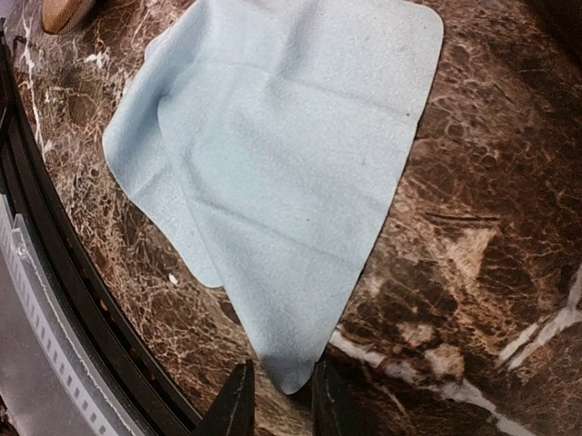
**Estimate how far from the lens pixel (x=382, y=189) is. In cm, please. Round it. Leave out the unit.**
9

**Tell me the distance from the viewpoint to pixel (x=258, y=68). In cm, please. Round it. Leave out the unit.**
10

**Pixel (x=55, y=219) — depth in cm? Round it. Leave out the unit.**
16

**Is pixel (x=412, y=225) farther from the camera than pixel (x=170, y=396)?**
nope

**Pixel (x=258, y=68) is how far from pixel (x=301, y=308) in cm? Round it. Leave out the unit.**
8

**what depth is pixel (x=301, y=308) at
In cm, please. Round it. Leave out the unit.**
10

